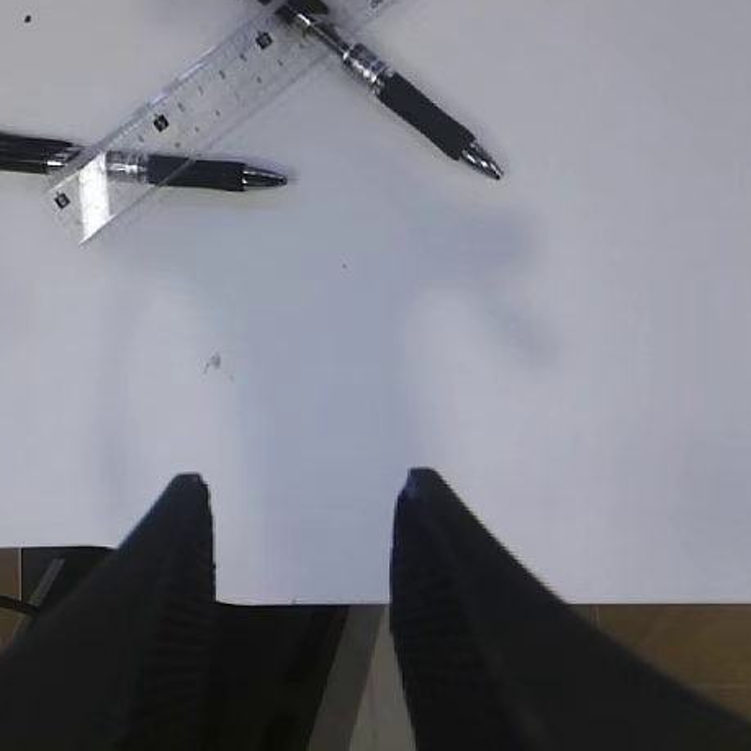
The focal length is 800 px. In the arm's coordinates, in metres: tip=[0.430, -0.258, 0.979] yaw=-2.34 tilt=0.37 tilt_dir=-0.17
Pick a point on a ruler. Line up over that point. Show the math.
Ruler: at (228, 89)
Spot straight below the gripper: (392, 335)
Offset right in the picture ≈ -0.064 m
Offset up in the picture ≈ 0.092 m
Picture right, in the arm's axes = (cos(yaw), sin(yaw)) = (cos(-2.34), sin(-2.34)) = (-0.696, -0.718)
Picture up, in the arm's axes = (-sin(yaw), cos(yaw)) = (0.718, -0.696)
Move = offset right × picture right + offset up × picture up = -0.064 × (-0.696, -0.718) + 0.092 × (0.718, -0.696) = (0.111, -0.018) m
Target = tip + move = (0.430, -0.258) + (0.111, -0.018) = (0.541, -0.276) m
Length of the move = √(0.111² + (-0.018)²) = 0.112 m
Lined up before the move (within 0.02 m)? 0.112 ≥ 0.02, so no
